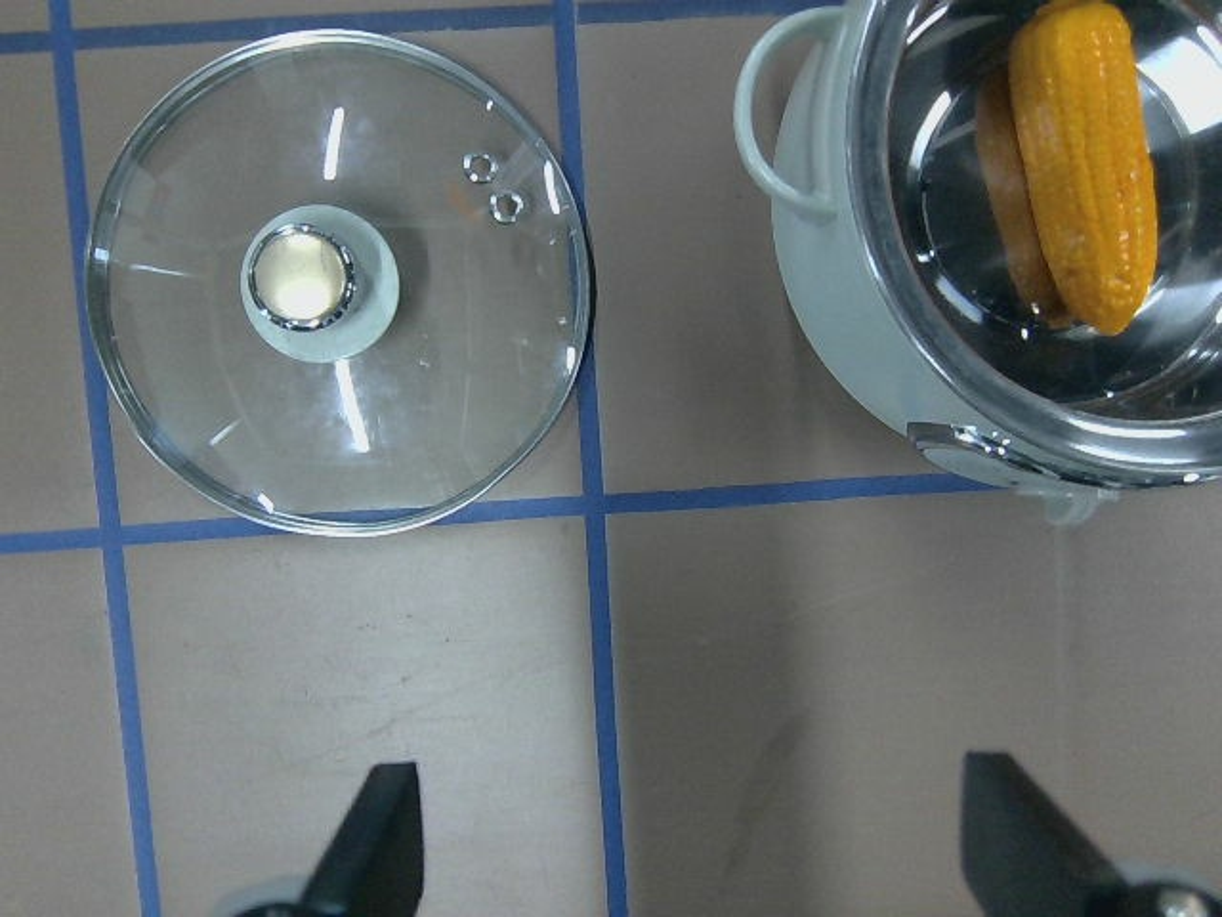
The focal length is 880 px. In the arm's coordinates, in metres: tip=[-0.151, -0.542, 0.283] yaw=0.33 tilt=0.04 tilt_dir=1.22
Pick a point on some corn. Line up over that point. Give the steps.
Corn: at (1075, 94)
Where the gripper would land: (626, 533)
Error right in the picture ≈ 0.176 m
Error up in the picture ≈ 0.186 m
Picture right, in the arm's axes = (cos(yaw), sin(yaw)) = (cos(0.33), sin(0.33)) = (0.946, 0.324)
Picture up, in the arm's axes = (-sin(yaw), cos(yaw)) = (-0.324, 0.946)
Move = error right × picture right + error up × picture up = 0.176 × (0.946, 0.324) + 0.186 × (-0.324, 0.946) = (0.106, 0.233) m
Target = tip + move = (-0.151, -0.542) + (0.106, 0.233) = (-0.045, -0.309) m
Length of the move = √(0.106² + 0.233²) = 0.256 m
Already lined up (within 0.02 m)? 0.256 ≥ 0.02, so no
